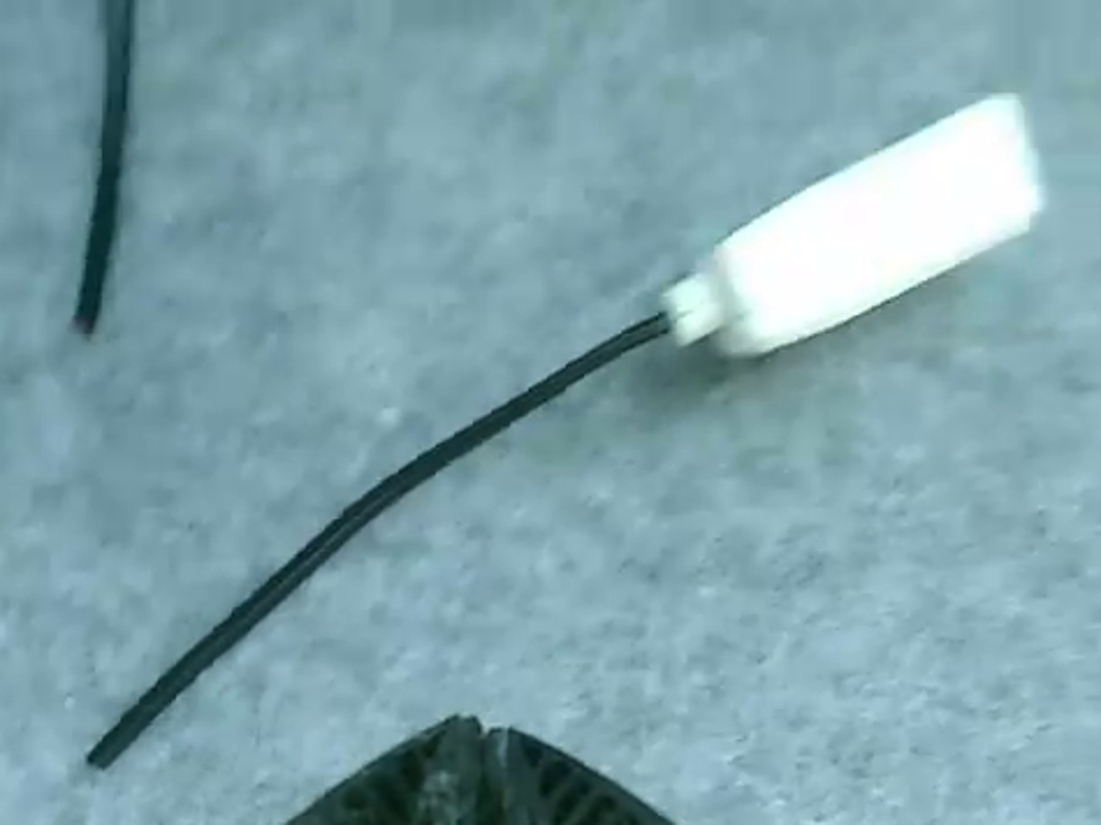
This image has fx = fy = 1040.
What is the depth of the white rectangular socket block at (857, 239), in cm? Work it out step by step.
Actual span: about 2.1 cm
Endpoints: (828, 180), (888, 300)
Span in pixels = sqrt((888 - 828)^2 + (300 - 180)^2) = 134 px
Distance = focal length * actual span / span in pixels = 1040 * 2.1 / 134 = 16.3 cm
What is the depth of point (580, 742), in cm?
20.4
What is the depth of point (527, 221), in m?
0.186
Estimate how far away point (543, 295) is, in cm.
18.8
